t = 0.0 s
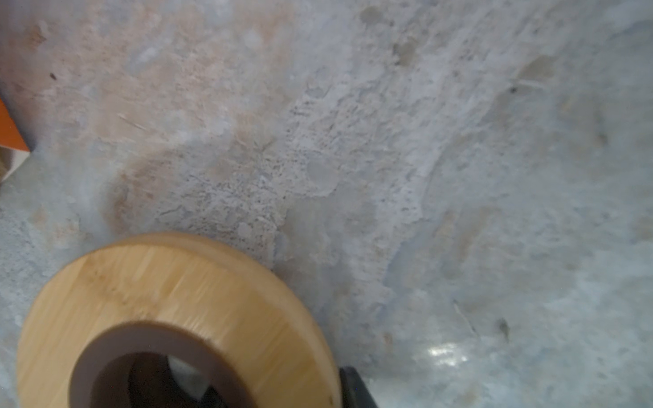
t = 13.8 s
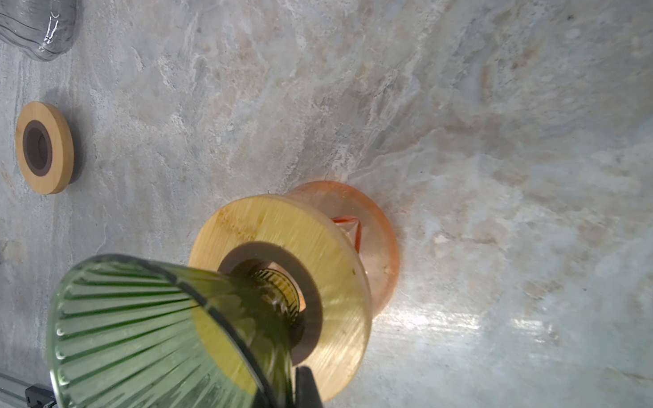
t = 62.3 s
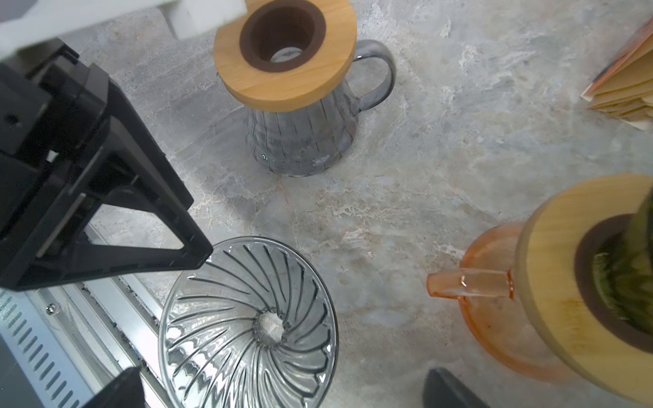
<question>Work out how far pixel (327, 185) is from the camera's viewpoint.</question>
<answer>That's 0.287 meters.</answer>
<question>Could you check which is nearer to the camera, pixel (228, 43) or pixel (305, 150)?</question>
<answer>Pixel (228, 43) is nearer.</answer>
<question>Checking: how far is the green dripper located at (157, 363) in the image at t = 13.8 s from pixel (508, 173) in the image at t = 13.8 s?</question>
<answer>About 0.209 meters.</answer>
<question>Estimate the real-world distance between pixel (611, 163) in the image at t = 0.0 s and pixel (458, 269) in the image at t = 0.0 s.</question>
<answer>Estimated: 0.047 meters.</answer>
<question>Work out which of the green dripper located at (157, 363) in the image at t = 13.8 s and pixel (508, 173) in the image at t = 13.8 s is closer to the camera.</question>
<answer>The green dripper located at (157, 363) in the image at t = 13.8 s is nearer.</answer>
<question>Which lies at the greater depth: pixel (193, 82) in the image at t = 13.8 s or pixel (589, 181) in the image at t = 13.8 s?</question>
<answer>Pixel (193, 82) in the image at t = 13.8 s, it's more distant.</answer>
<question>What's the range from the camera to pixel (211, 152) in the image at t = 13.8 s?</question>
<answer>That's 0.262 meters.</answer>
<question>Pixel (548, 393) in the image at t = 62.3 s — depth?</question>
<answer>0.230 meters or so.</answer>
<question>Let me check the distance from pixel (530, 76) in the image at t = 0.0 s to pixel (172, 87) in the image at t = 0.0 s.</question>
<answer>Just about 0.105 meters.</answer>
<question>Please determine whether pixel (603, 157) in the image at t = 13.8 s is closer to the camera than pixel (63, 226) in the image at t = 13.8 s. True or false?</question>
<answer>true</answer>
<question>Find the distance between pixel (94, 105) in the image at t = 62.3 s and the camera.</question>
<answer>Approximately 0.102 meters.</answer>
